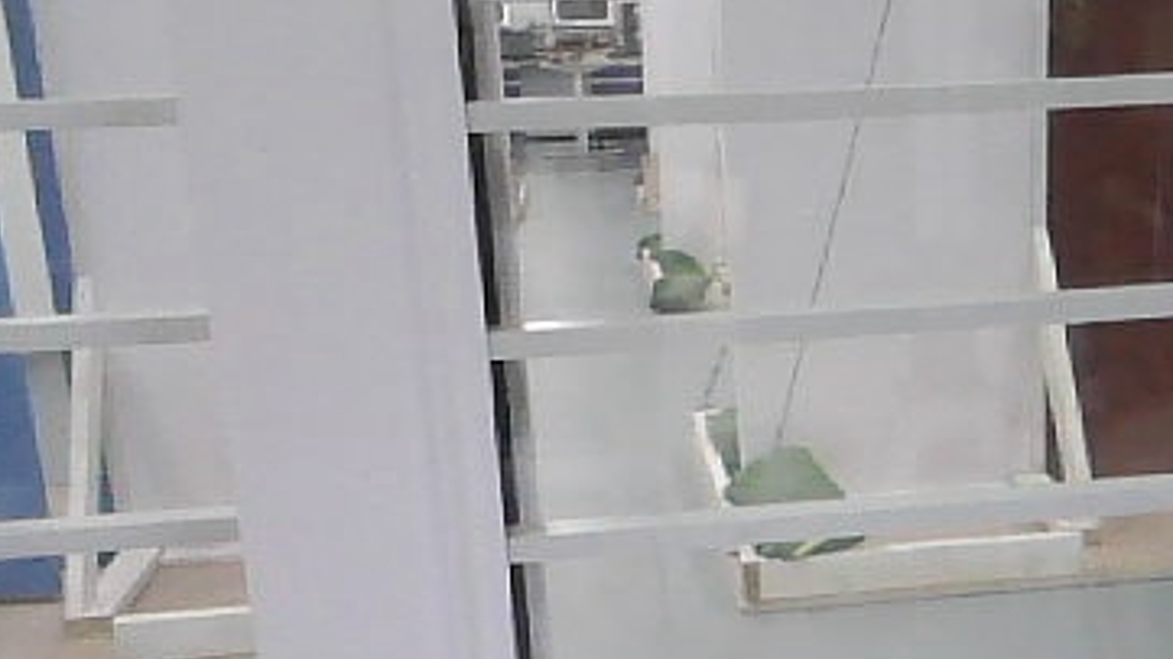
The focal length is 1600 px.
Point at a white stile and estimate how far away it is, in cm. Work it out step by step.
Position in the image: (362, 436)
Opposite edges: (232, 457), (492, 419)
Span in pixels = sqrt((492 - 232)^2 + (457 - 419)^2) = 263 px
Physical span ≈ 7.8 cm
Depth = focal length * physical span / span in pixels = 1600 * 7.8 / 263 = 47.5 cm
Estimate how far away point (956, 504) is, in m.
0.536
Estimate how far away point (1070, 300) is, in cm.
51.1
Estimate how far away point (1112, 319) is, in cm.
51.4
